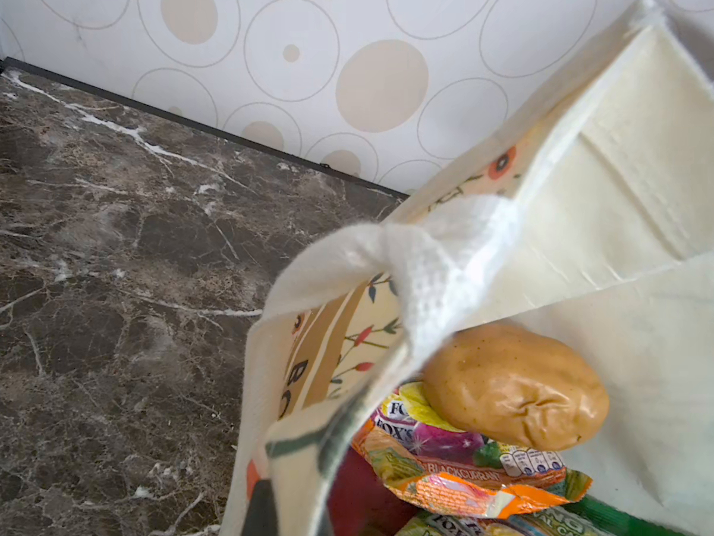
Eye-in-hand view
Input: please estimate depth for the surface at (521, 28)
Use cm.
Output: 45.1 centimeters
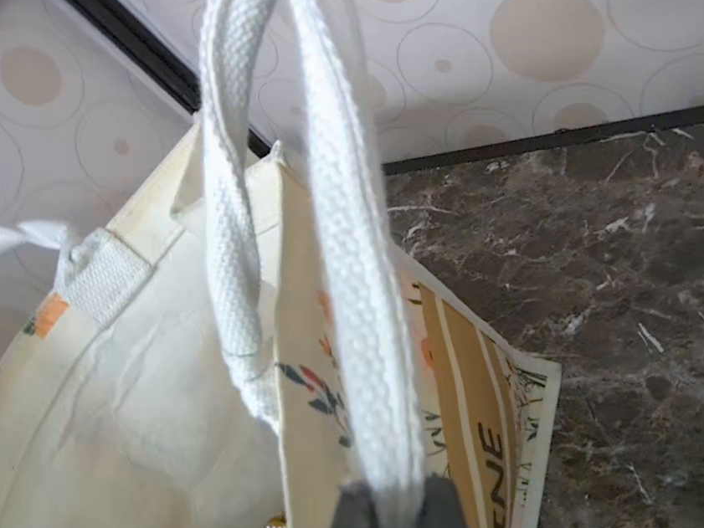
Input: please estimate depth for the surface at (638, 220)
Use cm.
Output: 45.3 centimeters
